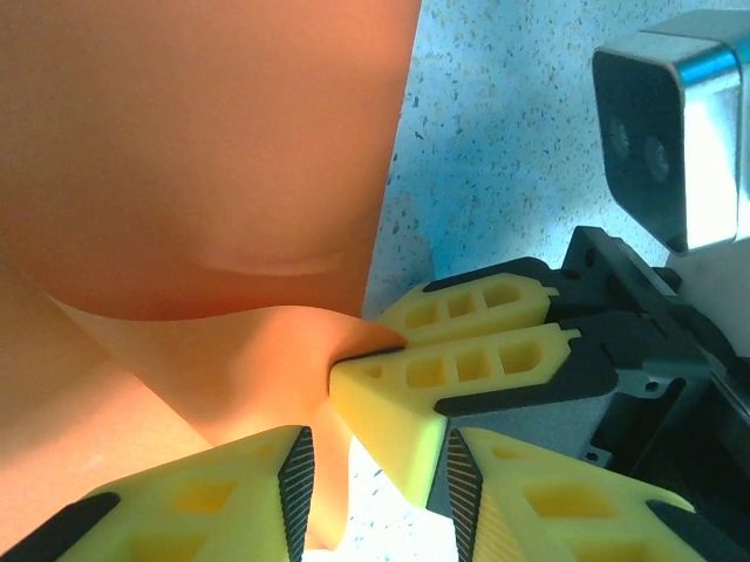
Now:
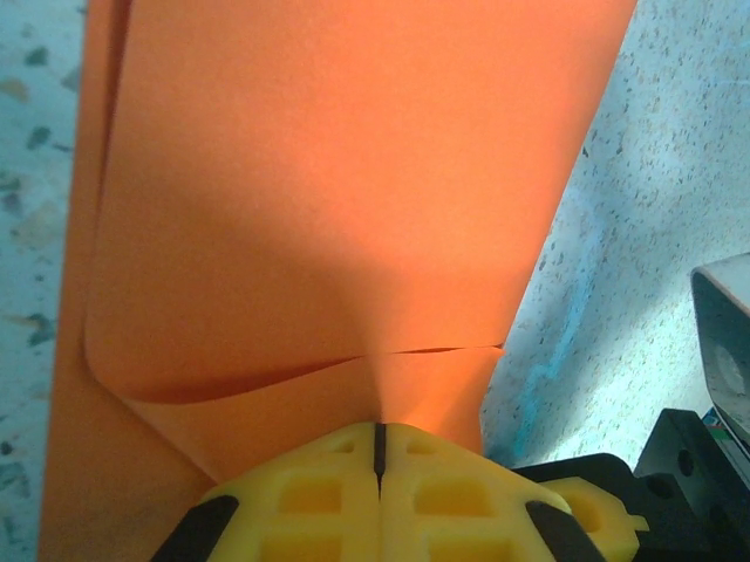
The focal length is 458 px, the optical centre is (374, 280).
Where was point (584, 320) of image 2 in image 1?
hidden
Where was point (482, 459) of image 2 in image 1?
on the gripper
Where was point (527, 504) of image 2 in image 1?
on the gripper
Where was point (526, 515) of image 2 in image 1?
on the gripper
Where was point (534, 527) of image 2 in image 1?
on the gripper
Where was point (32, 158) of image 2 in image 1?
out of view
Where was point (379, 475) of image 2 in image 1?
on the gripper
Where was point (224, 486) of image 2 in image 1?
on the gripper
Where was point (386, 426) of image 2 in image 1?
on the gripper
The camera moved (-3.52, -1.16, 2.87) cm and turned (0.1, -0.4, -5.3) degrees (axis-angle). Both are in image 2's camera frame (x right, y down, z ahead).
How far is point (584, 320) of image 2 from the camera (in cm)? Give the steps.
Match in image 1: hidden, so can't triangulate
Depth by eye ≈ 15.4 cm
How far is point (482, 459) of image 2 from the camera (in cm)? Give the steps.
Match in image 1: it moves with the camera, so can't triangulate
Depth by eye ≈ 7.3 cm
